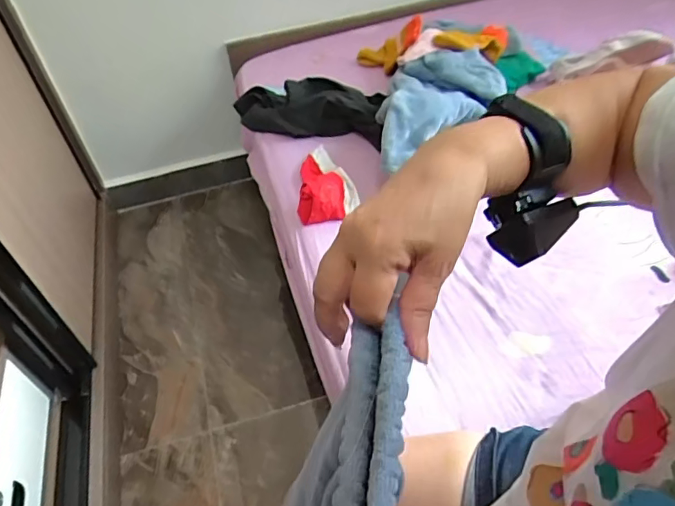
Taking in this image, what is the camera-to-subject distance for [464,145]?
1.010 feet

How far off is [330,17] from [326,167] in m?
0.559

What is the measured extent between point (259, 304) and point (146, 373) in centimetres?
32.2

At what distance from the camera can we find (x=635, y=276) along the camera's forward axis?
2.524ft

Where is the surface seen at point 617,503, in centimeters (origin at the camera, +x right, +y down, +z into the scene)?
(13.5, 12.1, 25.2)

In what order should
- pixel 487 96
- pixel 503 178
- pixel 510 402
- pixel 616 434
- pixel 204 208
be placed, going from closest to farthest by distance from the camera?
pixel 616 434 → pixel 503 178 → pixel 510 402 → pixel 487 96 → pixel 204 208

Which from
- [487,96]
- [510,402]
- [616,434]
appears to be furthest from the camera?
[487,96]

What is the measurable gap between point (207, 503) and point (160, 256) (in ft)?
2.349

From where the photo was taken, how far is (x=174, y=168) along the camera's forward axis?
5.021 ft

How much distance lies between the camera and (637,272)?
0.775m

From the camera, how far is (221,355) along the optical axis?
1183 millimetres

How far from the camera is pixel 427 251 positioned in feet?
0.902

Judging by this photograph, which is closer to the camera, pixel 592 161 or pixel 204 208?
pixel 592 161

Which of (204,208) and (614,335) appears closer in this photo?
(614,335)

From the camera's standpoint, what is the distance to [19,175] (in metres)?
0.941

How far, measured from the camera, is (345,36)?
138.8cm

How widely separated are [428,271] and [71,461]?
1.039m

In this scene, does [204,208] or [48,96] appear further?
[204,208]

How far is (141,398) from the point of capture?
1113mm

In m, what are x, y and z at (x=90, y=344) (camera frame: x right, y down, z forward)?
(-0.525, 0.195, 1.042)

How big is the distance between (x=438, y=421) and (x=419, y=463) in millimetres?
116

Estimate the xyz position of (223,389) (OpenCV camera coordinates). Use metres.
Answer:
(-0.259, 0.308, 1.126)

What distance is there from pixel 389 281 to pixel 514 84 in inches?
38.64
